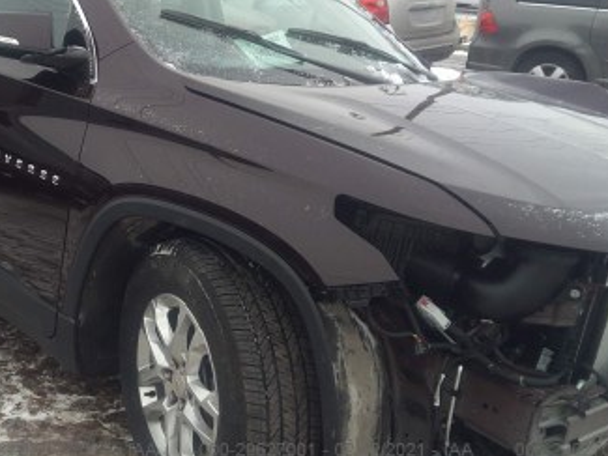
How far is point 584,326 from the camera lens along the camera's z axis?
224cm

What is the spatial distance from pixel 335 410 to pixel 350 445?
0.35 ft

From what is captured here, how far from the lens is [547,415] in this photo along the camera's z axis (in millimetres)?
2161

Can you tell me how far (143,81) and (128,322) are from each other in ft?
2.39

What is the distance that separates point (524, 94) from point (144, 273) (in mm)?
1542

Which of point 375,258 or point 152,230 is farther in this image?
point 152,230

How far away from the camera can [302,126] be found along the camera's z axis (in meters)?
2.22

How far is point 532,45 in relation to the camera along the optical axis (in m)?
9.03

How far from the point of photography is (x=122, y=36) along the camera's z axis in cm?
256

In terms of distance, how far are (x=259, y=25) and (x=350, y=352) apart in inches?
51.8

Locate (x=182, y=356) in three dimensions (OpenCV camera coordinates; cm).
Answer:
(-35, 37, 244)

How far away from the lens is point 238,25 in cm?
291

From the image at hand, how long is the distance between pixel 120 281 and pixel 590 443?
4.57 ft

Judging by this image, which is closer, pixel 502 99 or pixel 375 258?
pixel 375 258

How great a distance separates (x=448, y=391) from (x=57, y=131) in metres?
1.36

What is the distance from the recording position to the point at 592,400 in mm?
2262

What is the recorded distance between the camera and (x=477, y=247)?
218 cm

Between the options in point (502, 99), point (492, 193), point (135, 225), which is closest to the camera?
point (492, 193)

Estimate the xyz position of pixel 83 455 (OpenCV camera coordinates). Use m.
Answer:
(-0.73, 0.76, 2.81)

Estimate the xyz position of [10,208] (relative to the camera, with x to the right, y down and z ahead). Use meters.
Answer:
(-0.97, -0.06, 2.76)

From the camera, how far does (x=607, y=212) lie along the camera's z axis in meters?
2.15

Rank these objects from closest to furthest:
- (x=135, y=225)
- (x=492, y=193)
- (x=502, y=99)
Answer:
(x=492, y=193) → (x=135, y=225) → (x=502, y=99)
